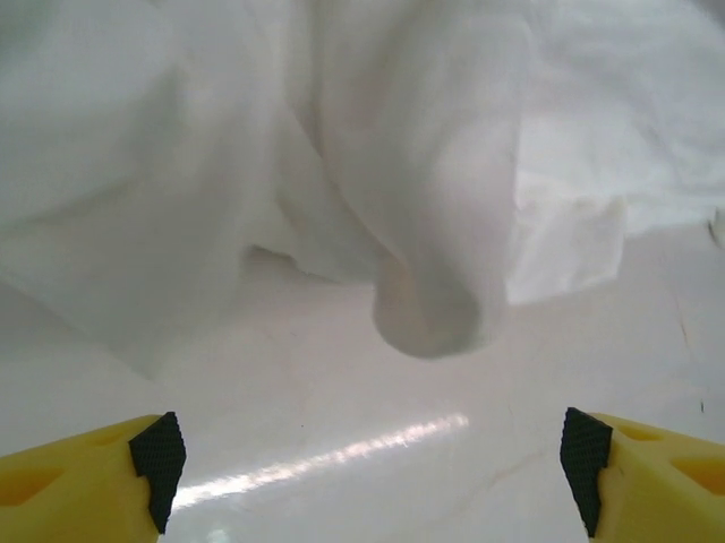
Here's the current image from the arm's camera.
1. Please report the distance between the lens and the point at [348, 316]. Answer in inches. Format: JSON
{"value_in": 8.0}
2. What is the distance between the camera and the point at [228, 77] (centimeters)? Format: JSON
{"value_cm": 18.8}
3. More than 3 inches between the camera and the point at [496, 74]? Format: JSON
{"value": true}
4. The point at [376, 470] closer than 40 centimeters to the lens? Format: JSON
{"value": true}
